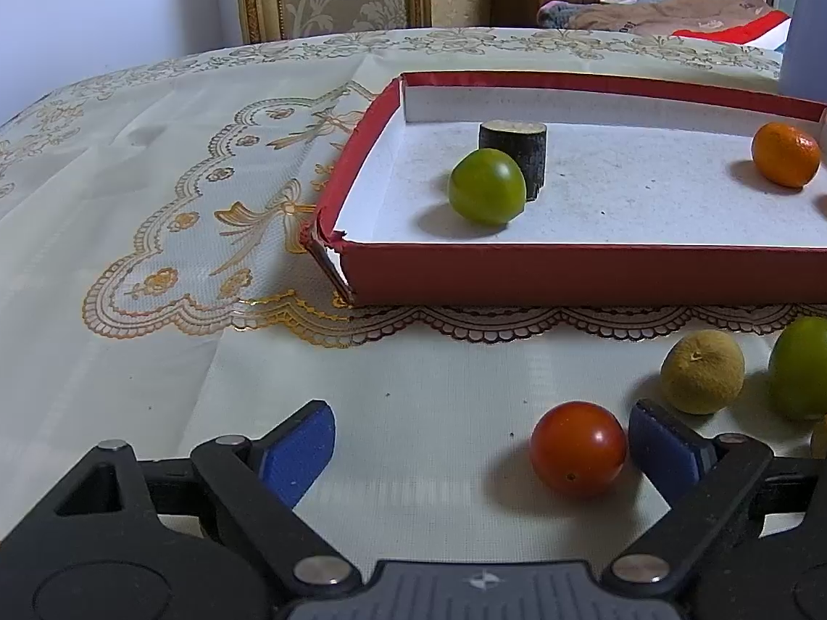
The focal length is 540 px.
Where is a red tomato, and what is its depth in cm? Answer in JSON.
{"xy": [578, 447], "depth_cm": 13.2}
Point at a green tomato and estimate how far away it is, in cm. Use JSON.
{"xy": [485, 185], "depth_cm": 22.9}
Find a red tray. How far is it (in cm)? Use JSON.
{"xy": [654, 208], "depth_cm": 26.2}
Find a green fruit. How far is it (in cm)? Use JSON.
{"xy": [815, 359], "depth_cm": 14.8}
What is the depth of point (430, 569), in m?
0.06
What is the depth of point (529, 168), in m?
0.26
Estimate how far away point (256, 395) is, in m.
0.17
